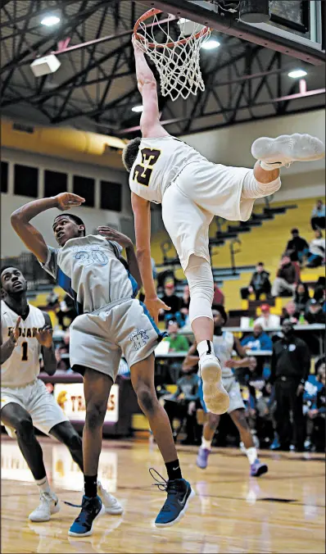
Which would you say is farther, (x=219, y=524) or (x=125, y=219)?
(x=219, y=524)

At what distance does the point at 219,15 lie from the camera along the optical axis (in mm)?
4914

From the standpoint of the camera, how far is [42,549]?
23.1 ft

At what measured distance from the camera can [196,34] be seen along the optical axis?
16.6ft

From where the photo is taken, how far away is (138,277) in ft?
14.4

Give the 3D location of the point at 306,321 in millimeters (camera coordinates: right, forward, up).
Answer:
(2862, 16875, -889)

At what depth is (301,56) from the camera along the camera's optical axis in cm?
553

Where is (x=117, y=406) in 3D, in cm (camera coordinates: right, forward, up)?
(-94, 1755, -269)

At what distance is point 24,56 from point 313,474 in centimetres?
1319

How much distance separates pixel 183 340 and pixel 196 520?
631 centimetres

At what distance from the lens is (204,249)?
156 inches

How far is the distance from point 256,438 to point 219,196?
1373 cm

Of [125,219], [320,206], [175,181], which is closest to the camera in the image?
[175,181]

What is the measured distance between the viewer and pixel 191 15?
476cm

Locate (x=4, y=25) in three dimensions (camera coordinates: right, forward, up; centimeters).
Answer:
(-332, 1773, 525)

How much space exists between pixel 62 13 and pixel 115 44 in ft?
11.6

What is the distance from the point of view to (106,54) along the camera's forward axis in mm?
22828

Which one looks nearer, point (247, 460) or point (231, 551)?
point (231, 551)

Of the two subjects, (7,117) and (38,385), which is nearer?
(38,385)

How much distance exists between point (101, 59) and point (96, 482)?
19.2 metres

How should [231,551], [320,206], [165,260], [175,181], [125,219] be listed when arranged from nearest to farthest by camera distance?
[175,181]
[125,219]
[231,551]
[165,260]
[320,206]

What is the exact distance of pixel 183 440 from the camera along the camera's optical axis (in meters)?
16.2

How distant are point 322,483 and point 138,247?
31.0 ft
